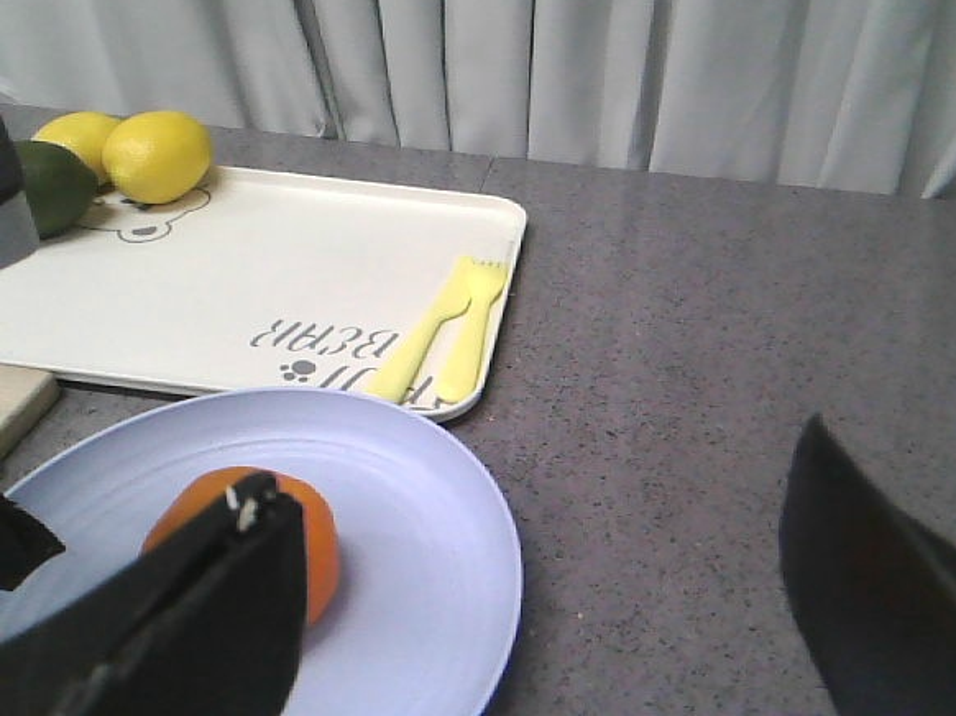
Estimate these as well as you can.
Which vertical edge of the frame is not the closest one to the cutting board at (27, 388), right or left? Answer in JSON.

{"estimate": "right"}

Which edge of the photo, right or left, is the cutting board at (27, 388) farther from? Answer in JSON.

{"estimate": "right"}

